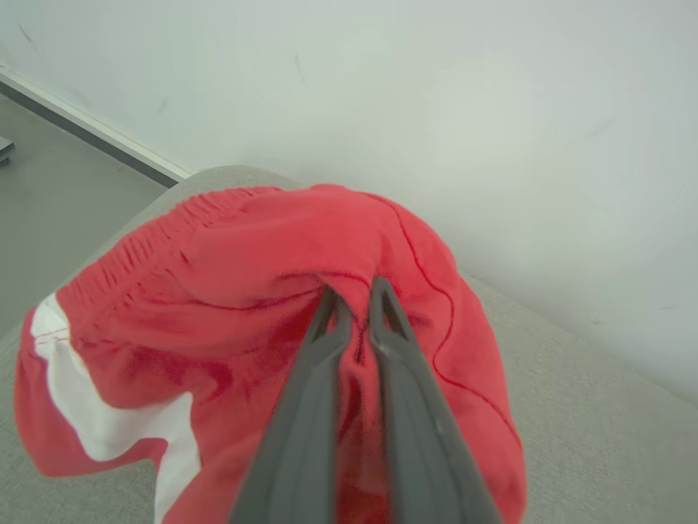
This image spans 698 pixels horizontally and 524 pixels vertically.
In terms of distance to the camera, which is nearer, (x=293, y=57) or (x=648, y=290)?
(x=293, y=57)

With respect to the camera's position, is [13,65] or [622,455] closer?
[622,455]

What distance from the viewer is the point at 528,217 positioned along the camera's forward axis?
1.371 feet

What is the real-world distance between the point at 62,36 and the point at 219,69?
0.214m

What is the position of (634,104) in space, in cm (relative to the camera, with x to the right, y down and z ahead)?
(25.9, -14.3, 31.3)

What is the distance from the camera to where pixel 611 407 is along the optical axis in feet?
1.123

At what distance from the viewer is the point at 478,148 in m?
0.380

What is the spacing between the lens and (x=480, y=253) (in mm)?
473

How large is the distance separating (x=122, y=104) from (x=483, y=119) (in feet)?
1.491

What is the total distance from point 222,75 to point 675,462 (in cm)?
63.4

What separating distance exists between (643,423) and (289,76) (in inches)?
20.65

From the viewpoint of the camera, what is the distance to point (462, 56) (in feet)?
1.070

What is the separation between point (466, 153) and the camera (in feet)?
1.268

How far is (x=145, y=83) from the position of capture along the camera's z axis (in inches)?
16.93

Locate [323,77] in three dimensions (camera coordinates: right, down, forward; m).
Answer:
(-0.027, -0.194, 0.372)

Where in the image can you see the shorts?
(228, 291)

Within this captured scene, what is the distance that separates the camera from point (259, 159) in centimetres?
46.3

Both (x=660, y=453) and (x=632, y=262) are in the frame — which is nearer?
(x=660, y=453)
